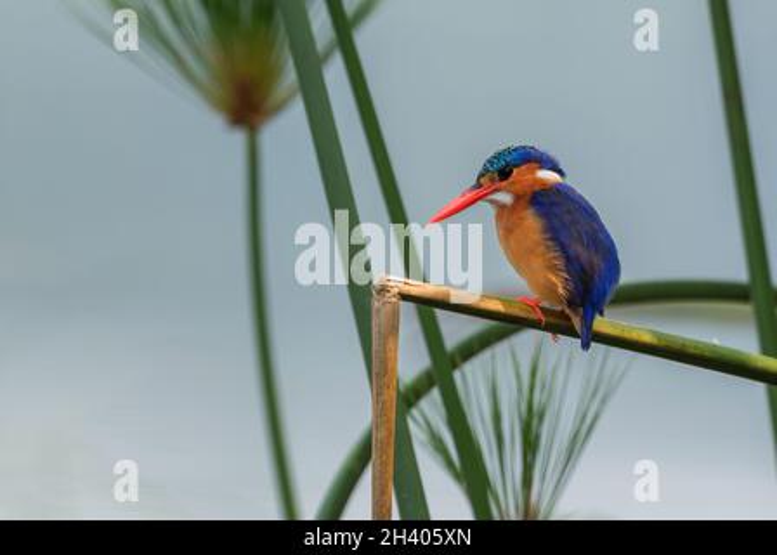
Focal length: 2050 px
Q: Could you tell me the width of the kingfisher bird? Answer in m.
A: 0.044
